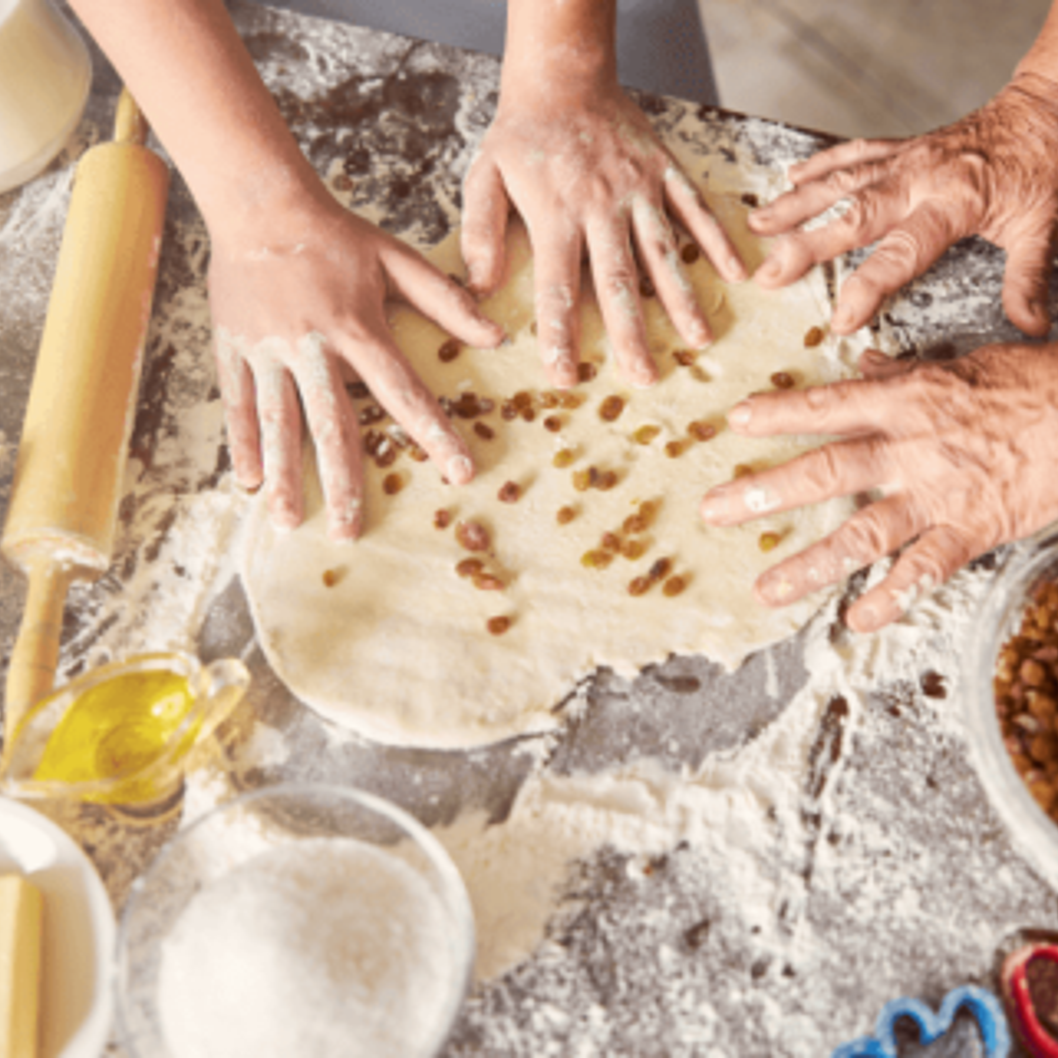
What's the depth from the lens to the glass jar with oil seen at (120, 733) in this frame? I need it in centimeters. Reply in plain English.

Looking through the camera, the glass jar with oil seen at (120, 733) is about 56.1 centimeters away.

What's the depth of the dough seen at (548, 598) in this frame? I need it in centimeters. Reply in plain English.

Looking through the camera, the dough seen at (548, 598) is about 59.7 centimeters away.

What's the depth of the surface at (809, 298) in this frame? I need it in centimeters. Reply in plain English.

Looking through the camera, the surface at (809, 298) is about 67.0 centimeters away.

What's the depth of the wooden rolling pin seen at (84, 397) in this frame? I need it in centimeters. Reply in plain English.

Looking through the camera, the wooden rolling pin seen at (84, 397) is about 60.6 centimeters away.

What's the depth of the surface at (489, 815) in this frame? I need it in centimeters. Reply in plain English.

Looking through the camera, the surface at (489, 815) is about 56.1 centimeters away.

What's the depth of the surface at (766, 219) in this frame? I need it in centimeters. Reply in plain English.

Looking through the camera, the surface at (766, 219) is about 67.7 centimeters away.

